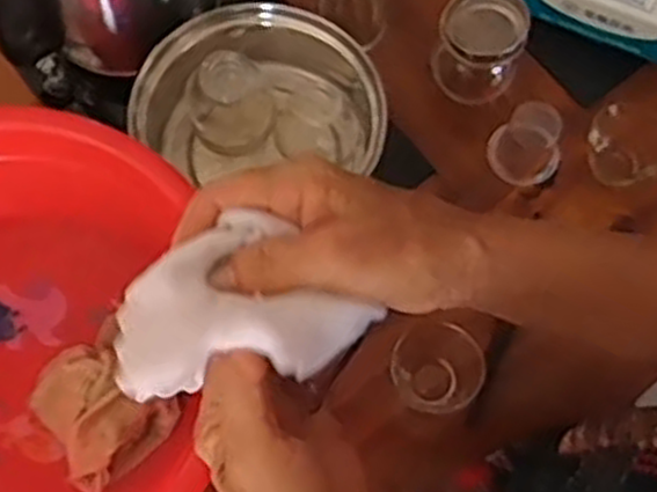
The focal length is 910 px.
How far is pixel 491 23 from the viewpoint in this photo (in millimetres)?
656

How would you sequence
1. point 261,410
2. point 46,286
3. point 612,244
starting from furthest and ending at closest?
point 46,286 > point 612,244 > point 261,410

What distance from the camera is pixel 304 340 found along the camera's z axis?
0.343m

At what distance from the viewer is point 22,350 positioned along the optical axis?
24.47 inches

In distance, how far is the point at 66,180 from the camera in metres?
0.613

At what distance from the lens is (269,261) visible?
0.354m

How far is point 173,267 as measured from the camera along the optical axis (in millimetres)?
355

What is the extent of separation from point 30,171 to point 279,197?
0.299 metres

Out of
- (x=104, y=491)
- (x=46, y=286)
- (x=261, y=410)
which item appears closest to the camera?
(x=261, y=410)

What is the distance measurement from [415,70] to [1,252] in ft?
1.083

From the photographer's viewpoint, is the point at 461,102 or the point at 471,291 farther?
the point at 461,102

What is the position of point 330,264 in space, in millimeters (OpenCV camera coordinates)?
(1, 7, 348)

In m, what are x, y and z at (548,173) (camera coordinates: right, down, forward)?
(0.165, -0.054, 0.679)

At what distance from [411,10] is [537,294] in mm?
377

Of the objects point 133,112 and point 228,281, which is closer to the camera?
point 228,281

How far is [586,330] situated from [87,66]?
0.440m

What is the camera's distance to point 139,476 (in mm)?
566

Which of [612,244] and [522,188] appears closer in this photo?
[612,244]

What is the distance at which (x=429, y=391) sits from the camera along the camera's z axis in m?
0.618

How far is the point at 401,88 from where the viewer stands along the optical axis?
2.289 feet

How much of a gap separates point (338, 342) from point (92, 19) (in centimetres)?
38.7

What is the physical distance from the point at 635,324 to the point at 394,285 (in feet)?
0.371

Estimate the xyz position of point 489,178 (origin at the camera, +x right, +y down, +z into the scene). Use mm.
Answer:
(120, -50, 675)
